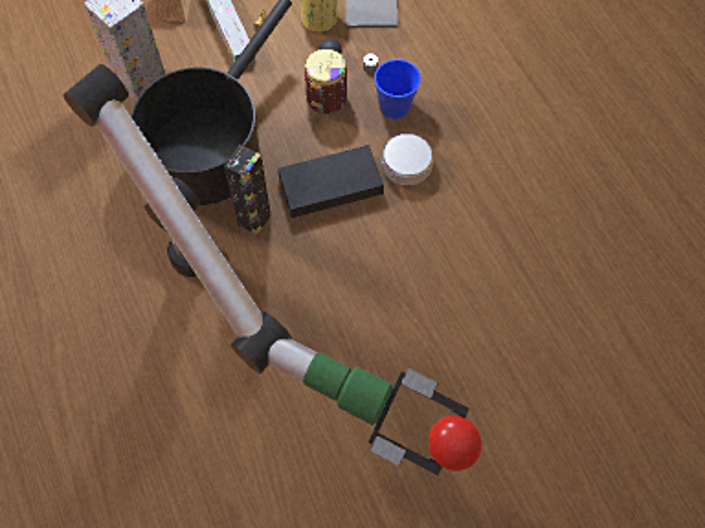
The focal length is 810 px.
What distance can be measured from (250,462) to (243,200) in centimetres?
37.9

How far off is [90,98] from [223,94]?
0.427 metres

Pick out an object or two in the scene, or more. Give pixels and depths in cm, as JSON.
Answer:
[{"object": "box", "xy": [224, 15], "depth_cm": 143.6}, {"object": "tile", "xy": [371, 6], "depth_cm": 149.0}, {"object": "pot", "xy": [204, 118], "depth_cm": 139.2}]

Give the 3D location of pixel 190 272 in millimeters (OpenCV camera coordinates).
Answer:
(-254, 13, 1258)

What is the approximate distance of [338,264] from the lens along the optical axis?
129.1 centimetres

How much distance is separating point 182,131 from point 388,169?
0.365 metres

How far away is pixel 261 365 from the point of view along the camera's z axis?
101.6 centimetres

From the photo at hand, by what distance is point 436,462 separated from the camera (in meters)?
1.005

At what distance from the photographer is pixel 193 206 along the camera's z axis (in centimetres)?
112.1

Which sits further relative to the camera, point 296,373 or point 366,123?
point 366,123

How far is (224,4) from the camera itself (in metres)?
1.446

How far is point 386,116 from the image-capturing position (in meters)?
1.401

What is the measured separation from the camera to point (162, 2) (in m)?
1.435

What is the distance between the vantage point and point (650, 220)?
133.0 cm

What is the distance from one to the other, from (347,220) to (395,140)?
0.518 feet

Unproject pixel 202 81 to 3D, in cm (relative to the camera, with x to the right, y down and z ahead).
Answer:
(-25.1, -30.6, 133.1)
